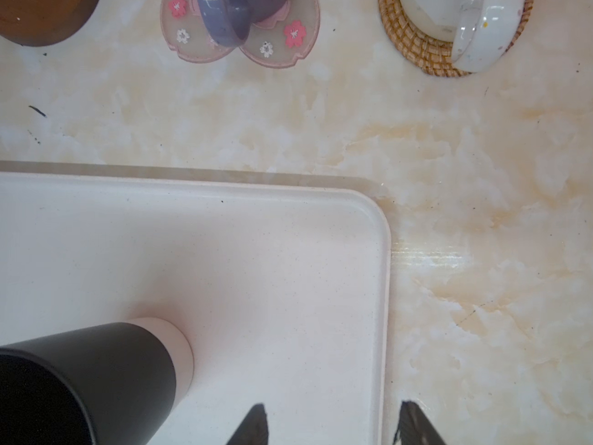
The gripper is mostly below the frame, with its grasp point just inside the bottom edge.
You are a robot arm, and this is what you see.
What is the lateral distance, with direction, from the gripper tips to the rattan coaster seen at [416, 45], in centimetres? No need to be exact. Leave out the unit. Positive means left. -6
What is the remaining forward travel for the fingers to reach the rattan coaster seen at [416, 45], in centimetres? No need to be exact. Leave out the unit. 19
